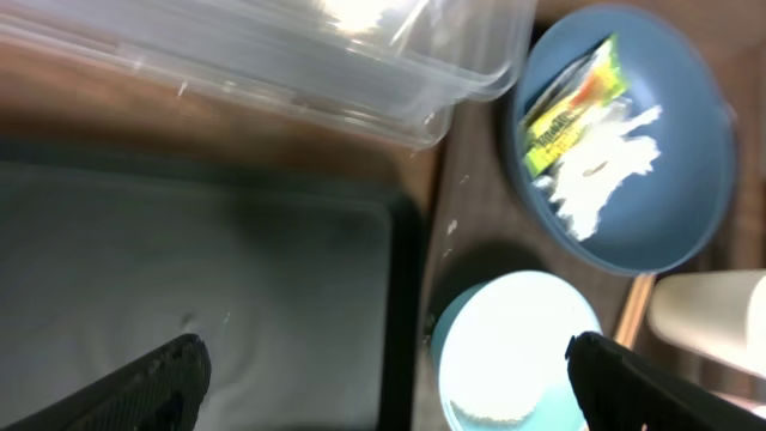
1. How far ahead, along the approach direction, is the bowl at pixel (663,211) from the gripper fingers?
22.5 cm.
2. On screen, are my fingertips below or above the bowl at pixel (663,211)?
Below.
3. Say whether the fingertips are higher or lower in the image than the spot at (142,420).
Higher.
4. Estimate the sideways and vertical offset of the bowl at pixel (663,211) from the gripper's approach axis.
Right: 23.6 cm; down: 6.8 cm.
